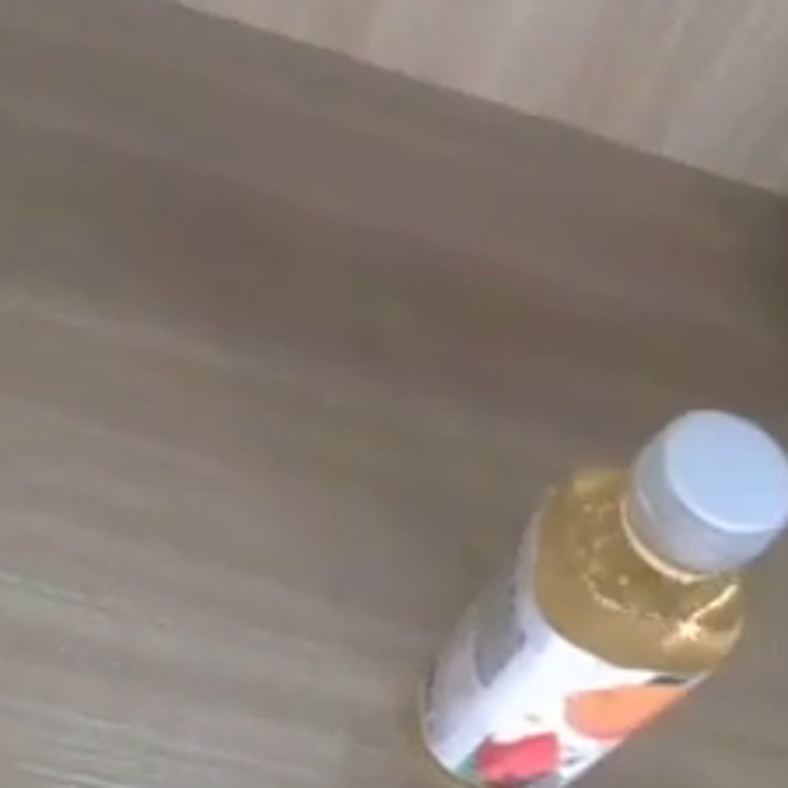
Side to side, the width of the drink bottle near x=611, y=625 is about 7 cm.
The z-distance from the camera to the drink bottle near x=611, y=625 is 32 cm.
